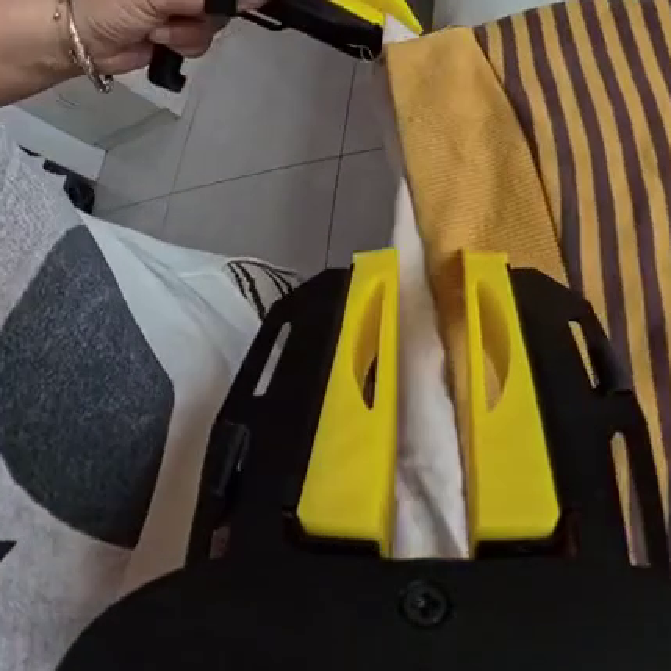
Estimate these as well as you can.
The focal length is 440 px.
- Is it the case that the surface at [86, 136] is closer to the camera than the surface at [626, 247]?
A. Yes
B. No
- B
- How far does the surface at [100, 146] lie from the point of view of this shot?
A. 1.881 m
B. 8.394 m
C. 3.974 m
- A
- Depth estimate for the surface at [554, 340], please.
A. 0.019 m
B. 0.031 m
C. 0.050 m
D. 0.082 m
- D
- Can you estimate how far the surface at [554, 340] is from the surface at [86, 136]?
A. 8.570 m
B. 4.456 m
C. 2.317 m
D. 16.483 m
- C
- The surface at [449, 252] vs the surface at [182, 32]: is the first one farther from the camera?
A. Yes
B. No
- B
